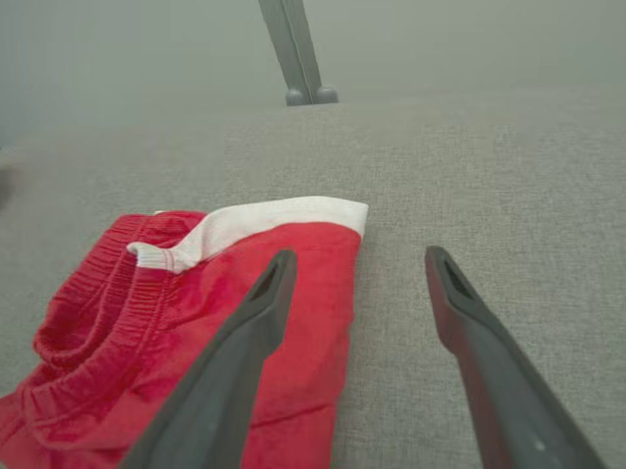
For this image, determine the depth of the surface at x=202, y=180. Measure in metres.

0.298

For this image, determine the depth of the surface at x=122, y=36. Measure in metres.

0.657

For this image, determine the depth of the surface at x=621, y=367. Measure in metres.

0.131

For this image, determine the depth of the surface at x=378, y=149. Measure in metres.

0.272

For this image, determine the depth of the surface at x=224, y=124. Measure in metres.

0.370

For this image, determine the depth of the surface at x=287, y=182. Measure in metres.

0.269

